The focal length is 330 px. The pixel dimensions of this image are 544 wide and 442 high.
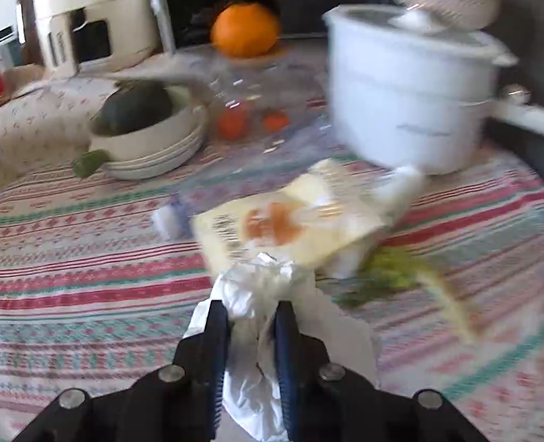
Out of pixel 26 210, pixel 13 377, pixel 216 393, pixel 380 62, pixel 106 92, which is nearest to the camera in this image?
pixel 216 393

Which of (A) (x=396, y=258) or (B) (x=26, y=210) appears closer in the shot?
(A) (x=396, y=258)

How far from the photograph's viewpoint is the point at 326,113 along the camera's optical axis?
1.478ft

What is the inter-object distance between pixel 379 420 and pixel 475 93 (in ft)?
1.171

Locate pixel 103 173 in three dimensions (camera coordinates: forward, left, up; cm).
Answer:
(41.8, 23.9, 6.9)

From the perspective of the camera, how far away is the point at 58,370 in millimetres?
213

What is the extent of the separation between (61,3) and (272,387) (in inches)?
24.45

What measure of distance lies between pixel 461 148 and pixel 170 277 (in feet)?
1.197

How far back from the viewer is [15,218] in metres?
0.353

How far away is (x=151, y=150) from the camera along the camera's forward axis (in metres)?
0.366

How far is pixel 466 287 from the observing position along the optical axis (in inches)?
10.52

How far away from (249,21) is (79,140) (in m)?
0.352

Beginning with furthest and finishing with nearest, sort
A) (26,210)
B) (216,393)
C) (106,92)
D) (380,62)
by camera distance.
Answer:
1. (106,92)
2. (26,210)
3. (380,62)
4. (216,393)

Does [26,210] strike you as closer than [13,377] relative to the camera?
No

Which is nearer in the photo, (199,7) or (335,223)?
(335,223)

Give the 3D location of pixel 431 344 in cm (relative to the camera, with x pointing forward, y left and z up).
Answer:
(23.3, -13.4, -10.1)

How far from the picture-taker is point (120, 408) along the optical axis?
0.062 meters

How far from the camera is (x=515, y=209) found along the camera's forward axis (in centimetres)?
33.5

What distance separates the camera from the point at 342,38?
318 mm

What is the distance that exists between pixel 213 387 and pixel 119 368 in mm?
202

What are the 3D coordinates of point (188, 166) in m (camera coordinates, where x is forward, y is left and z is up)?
(0.413, 0.109, 0.072)

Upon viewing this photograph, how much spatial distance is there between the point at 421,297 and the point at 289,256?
131 millimetres

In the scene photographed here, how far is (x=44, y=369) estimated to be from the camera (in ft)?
0.693
